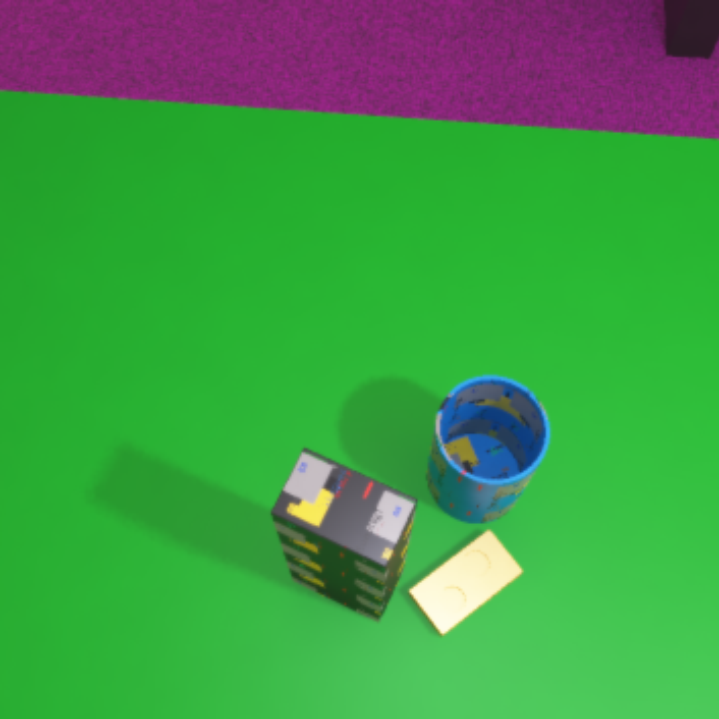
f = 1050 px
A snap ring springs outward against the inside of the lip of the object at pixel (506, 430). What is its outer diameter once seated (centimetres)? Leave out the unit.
8.5
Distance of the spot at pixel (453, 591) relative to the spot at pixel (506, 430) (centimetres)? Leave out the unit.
15.2
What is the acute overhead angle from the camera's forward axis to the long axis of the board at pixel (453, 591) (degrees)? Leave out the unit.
53
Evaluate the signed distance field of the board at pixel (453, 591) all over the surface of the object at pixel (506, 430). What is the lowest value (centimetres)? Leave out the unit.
1.0
